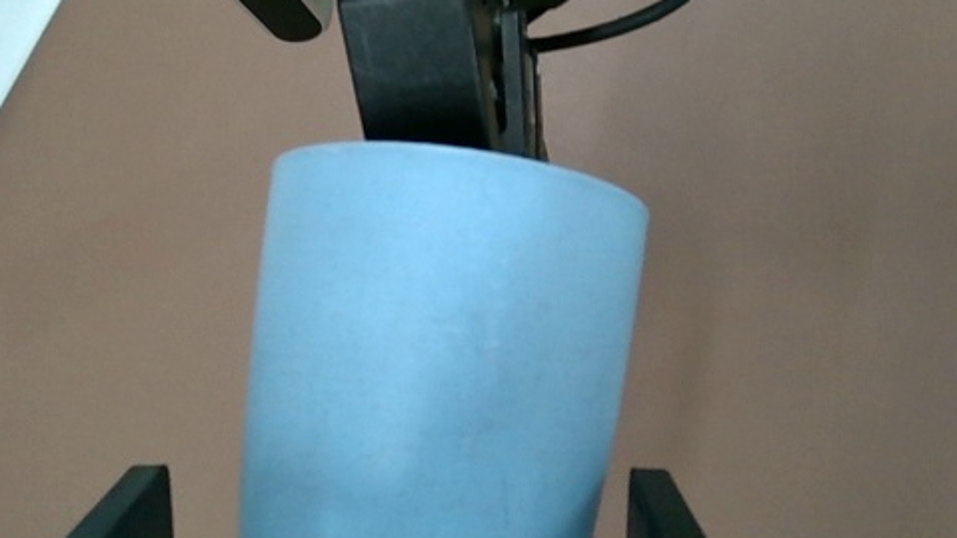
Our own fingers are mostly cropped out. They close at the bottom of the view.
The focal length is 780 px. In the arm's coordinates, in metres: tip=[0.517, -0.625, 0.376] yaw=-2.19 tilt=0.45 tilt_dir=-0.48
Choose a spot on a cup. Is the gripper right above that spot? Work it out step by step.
Cup: at (442, 413)
Spot straight below the gripper: (399, 515)
Error right in the picture: about 0.012 m
Error up in the picture: about 0.018 m
Picture right, in the arm's axes = (cos(yaw), sin(yaw)) = (cos(-2.19), sin(-2.19)) = (-0.580, -0.814)
Picture up, in the arm's axes = (-sin(yaw), cos(yaw)) = (0.814, -0.580)
Move = error right * picture right + error up * picture up = 0.012 * (-0.580, -0.814) + 0.018 * (0.814, -0.580) = (0.008, -0.020) m
Goal = tip + move = (0.517, -0.625) + (0.008, -0.020) = (0.525, -0.645) m
Distance to move = sqrt(0.008^2 + (-0.020)^2) = 0.022 m
Lined up (within 0.02 m)? 0.022 >= 0.02, so no
